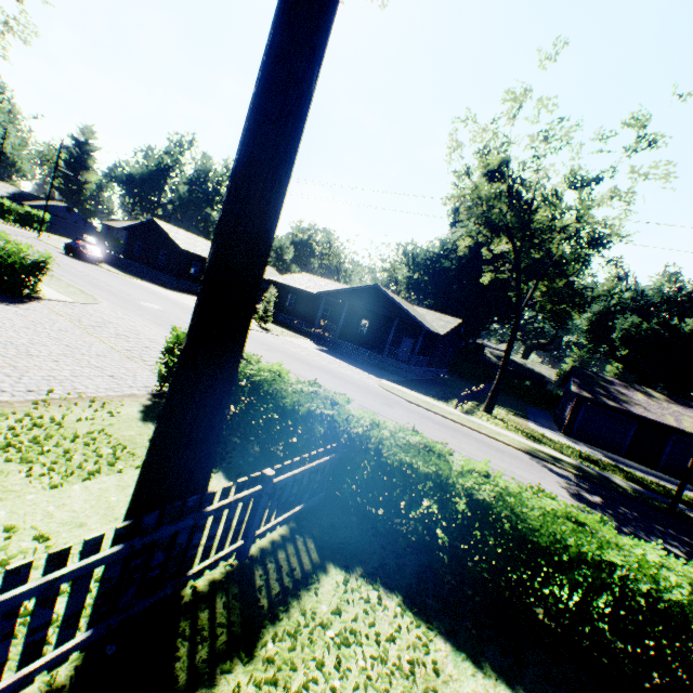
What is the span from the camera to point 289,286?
1602 inches

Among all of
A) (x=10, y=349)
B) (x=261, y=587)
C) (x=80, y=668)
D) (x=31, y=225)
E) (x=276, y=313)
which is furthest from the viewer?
(x=31, y=225)

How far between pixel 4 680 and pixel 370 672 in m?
3.23

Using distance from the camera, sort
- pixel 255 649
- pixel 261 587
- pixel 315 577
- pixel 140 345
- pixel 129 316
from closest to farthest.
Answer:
pixel 255 649 → pixel 261 587 → pixel 315 577 → pixel 140 345 → pixel 129 316

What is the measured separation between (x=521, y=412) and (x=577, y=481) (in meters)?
19.9

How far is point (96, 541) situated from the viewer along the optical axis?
279cm

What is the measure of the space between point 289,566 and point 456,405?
18539 millimetres

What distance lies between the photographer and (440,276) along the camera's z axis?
48.3m

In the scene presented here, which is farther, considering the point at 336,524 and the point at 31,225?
the point at 31,225

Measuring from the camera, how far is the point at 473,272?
44812 millimetres

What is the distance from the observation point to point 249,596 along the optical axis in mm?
4203

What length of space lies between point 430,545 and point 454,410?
16.1 metres

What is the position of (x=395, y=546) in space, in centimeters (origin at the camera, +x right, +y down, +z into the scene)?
(87, 354, 613)

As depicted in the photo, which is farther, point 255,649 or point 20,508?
point 20,508

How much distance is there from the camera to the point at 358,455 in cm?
629

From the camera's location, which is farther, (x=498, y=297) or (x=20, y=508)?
(x=498, y=297)

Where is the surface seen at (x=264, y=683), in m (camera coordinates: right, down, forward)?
(-0.78, 3.24, 3.33)

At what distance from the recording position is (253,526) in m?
4.62

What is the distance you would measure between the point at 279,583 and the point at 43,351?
365 inches

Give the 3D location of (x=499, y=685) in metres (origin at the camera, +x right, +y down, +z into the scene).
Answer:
(1.83, 4.06, 4.14)

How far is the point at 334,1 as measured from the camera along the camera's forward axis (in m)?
3.32

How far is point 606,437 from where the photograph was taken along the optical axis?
86.0ft

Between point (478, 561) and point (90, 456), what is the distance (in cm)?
639
